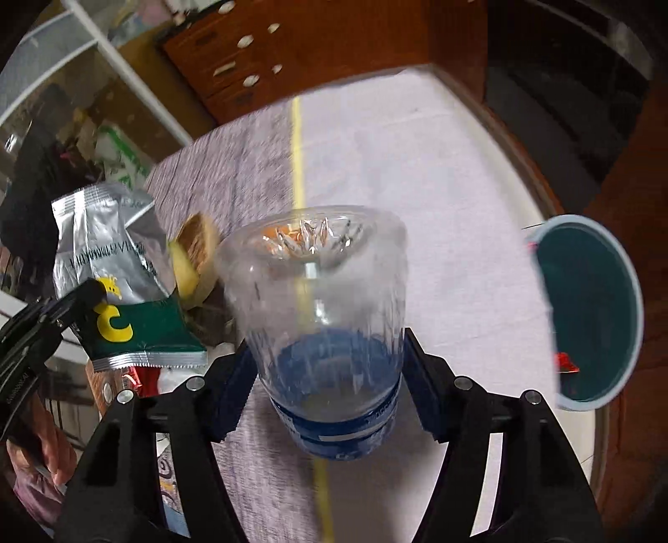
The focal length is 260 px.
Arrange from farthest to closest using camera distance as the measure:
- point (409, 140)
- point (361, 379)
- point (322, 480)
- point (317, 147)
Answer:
point (317, 147) > point (409, 140) > point (322, 480) > point (361, 379)

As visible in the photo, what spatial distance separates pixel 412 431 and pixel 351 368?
0.129 metres

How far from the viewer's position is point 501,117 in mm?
662

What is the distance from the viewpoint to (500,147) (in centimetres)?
76.4

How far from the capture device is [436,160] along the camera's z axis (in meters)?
0.236

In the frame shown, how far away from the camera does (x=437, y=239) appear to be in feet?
0.673

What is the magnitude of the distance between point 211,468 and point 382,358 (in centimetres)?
6.1

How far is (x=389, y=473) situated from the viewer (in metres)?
0.143

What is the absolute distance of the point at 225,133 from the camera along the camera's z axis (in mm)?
380

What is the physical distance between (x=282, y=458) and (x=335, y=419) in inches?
5.83

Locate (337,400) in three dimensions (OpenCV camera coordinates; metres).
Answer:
(0.002, 0.042, 0.074)

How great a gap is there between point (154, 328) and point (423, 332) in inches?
7.21

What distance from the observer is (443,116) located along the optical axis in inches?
10.23

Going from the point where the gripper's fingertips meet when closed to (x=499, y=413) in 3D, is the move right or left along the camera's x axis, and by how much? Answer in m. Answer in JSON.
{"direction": "right", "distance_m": 0.051}

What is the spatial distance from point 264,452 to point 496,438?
0.619 ft

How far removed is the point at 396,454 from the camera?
0.149 metres

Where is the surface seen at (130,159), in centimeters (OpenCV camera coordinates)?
(-81.6, -44.7, 73.6)

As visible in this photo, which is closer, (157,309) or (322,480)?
(157,309)

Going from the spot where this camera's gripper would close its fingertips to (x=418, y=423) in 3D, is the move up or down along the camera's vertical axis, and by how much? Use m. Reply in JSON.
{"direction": "down", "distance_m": 0.076}

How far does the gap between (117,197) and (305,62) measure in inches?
52.72

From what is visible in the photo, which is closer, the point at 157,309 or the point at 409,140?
the point at 157,309

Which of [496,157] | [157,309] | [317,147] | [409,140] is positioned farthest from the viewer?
[496,157]

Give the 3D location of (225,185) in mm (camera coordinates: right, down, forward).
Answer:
(-142, -114, 315)

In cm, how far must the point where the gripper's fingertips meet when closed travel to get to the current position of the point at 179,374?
13.1

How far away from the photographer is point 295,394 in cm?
7.5

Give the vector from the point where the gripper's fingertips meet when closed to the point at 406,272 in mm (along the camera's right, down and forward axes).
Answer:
(61, -34, 73)
